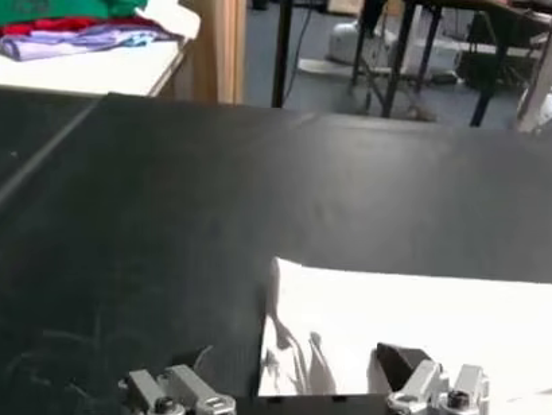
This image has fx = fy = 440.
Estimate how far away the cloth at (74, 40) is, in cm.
65.5
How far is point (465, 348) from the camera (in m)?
0.268
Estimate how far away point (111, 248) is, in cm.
30.5
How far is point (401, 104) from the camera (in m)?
3.014
